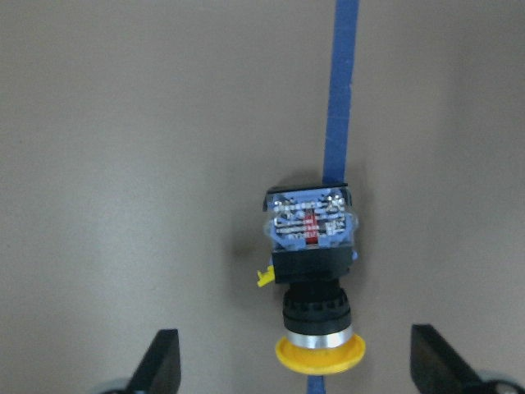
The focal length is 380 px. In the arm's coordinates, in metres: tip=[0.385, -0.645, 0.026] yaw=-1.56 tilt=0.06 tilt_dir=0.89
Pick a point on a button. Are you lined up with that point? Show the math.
Button: pixel (312, 271)
Going straight down, the gripper lands at: (292, 335)
Offset right in the picture ≈ 0.008 m
Offset up in the picture ≈ 0.028 m
Picture right, in the arm's axes = (cos(yaw), sin(yaw)) = (cos(-1.56), sin(-1.56)) = (0.011, -1.000)
Picture up, in the arm's axes = (-sin(yaw), cos(yaw)) = (1.000, 0.011)
Move = offset right × picture right + offset up × picture up = 0.008 × (0.011, -1.000) + 0.028 × (1.000, 0.011) = (0.028, -0.008) m
Target = tip + move = (0.385, -0.645) + (0.028, -0.008) = (0.413, -0.653) m
Length of the move = √(0.028² + (-0.008)²) = 0.029 m
Lined up (within 0.02 m)? 0.029 ≥ 0.02, so no
